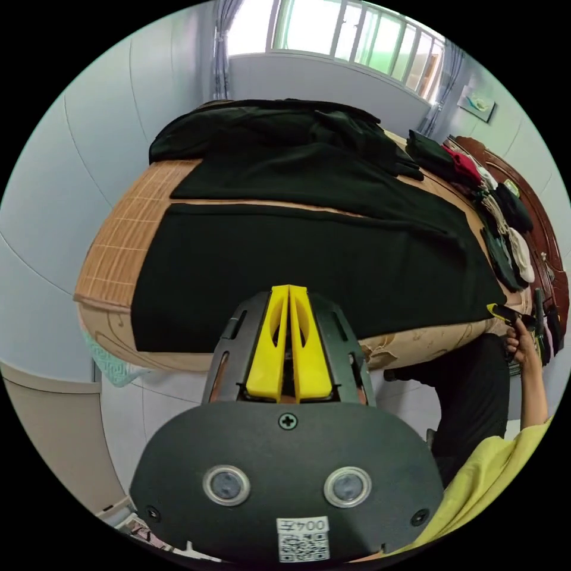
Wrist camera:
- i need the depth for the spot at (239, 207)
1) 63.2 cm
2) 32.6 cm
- 2
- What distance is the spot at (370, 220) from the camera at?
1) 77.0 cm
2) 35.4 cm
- 2
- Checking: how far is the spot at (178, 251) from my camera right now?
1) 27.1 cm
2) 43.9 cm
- 1
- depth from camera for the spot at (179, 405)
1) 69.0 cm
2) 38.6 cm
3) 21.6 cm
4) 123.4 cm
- 1
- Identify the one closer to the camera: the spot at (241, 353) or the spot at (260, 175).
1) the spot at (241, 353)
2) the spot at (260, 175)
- 1
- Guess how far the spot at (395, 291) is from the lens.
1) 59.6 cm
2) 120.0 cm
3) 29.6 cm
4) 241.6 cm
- 3
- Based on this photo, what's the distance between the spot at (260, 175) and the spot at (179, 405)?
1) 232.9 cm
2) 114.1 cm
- 2
